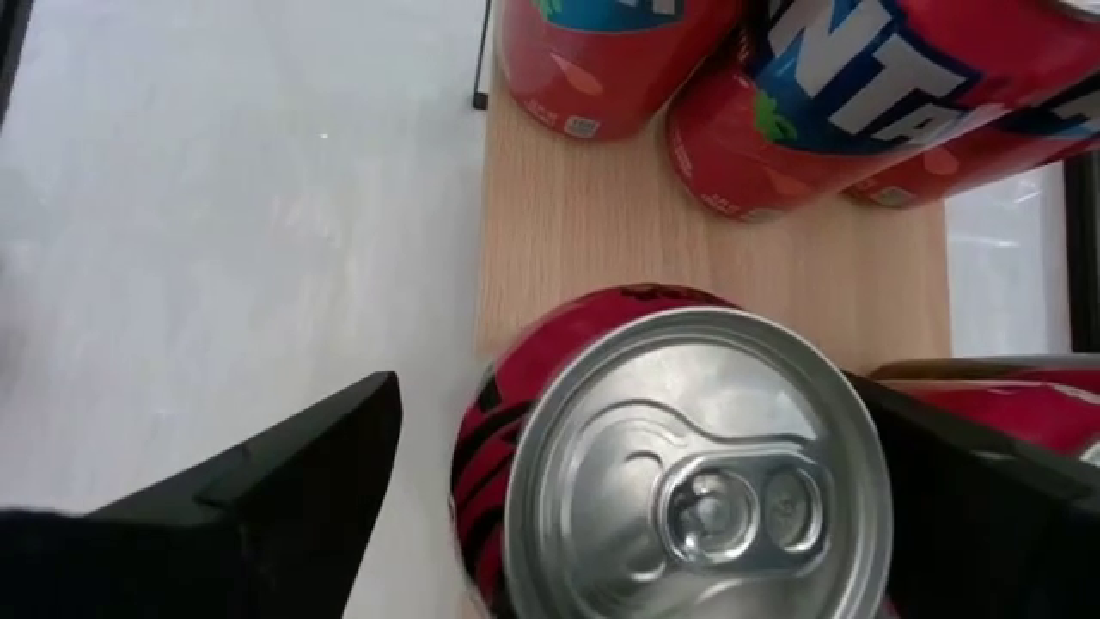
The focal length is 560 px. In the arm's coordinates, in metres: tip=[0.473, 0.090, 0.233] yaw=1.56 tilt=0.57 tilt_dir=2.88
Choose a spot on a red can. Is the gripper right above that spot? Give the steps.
Red can: at (690, 456)
Spot straight below the gripper: (605, 405)
Gap right in the picture ≈ 0.002 m
Gap up in the picture ≈ -0.008 m
Picture right, in the arm's axes = (cos(yaw), sin(yaw)) = (cos(1.56), sin(1.56)) = (0.011, 1.000)
Picture up, in the arm's axes = (-sin(yaw), cos(yaw)) = (-1.000, 0.011)
Move = gap right × picture right + gap up × picture up = 0.002 × (0.011, 1.000) + (-0.008) × (-1.000, 0.011) = (0.008, 0.002) m
Goal = tip + move = (0.473, 0.090) + (0.008, 0.002) = (0.481, 0.092) m
Length of the move = √(0.008² + 0.002²) = 0.008 m
Lined up (within 0.02 m)? 0.008 < 0.02, so yes
